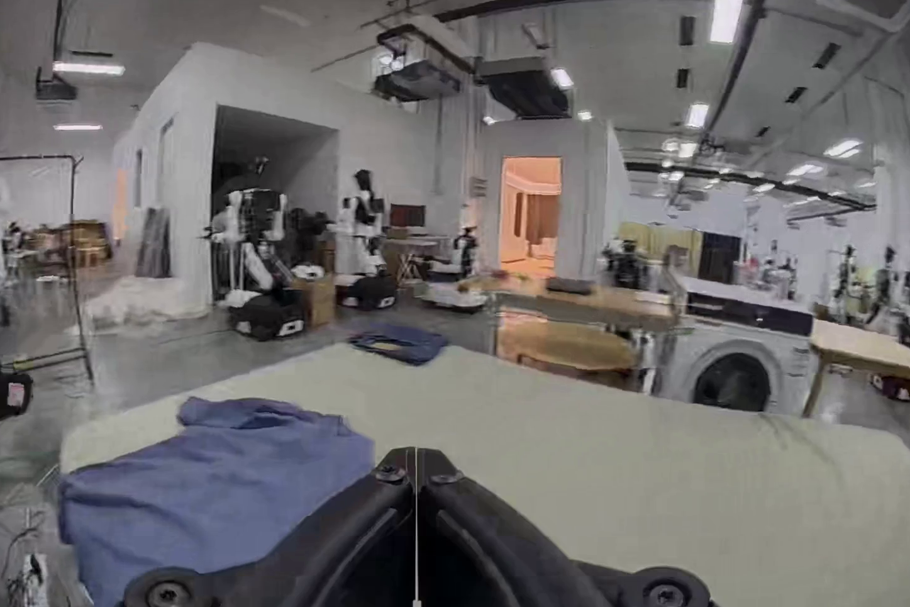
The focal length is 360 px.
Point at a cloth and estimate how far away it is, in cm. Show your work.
Pixel: (413, 346)
Edges: (361, 332), (439, 352)
Apparent span = √((439 − 361)² + (352 − 332)²) = 81 px
Physical span ≈ 26.4 cm
Depth = focal length × physical span / apparent span = 360 × 26.4 / 81 = 117.3 cm
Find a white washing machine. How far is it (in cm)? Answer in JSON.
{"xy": [715, 353], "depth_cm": 100.0}
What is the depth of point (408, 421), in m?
0.71
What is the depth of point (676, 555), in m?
0.32
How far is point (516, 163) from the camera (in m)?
6.12
